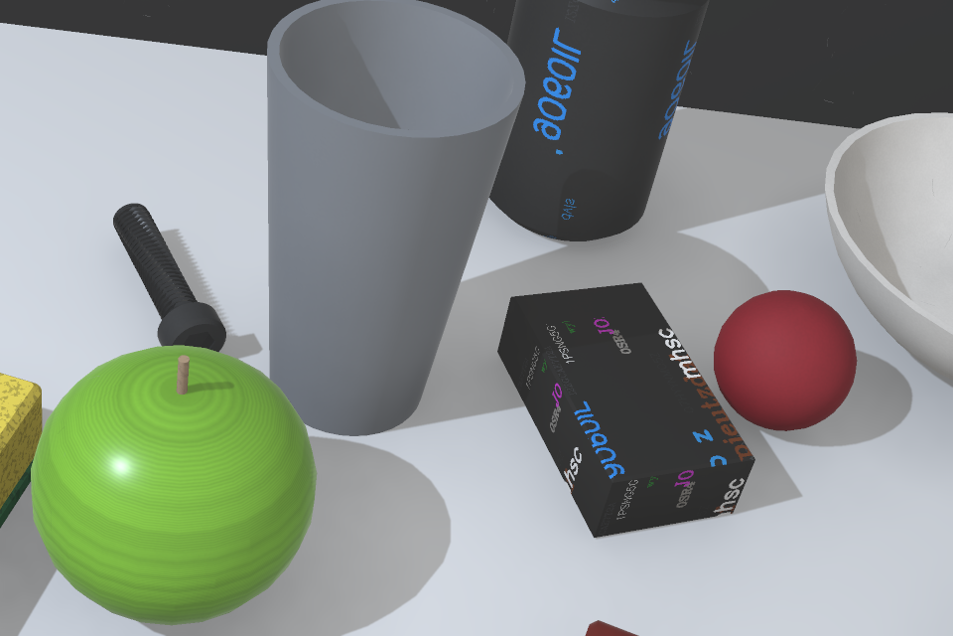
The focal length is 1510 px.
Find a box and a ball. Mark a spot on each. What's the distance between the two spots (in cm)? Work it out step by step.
Box: pixel (622, 408), depth ≈ 42.8 cm
Ball: pixel (784, 360), depth ≈ 44.1 cm
Difference across the image ≈ 5.0 cm
Depth difference = 44.1 - 42.8 = 1.3 cm
Total distance = sqrt(difference across the image^2 + depth difference^2) = sqrt(5.0^2 + 1.3^2) = 5.2 cm
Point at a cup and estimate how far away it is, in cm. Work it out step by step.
Location: (375, 197)
Edges: (268, 218), (481, 218)
Apparent span = 481 - 268 = 213 px
True span ≈ 5.6 cm
Distance from the camera = focal length * true span / apparent span = 1510 * 5.6 / 213 = 39.7 cm
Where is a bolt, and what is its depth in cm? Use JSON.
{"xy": [167, 283], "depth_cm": 45.0}
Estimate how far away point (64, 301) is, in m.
0.457
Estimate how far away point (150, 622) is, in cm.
36.0
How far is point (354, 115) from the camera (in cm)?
42.1
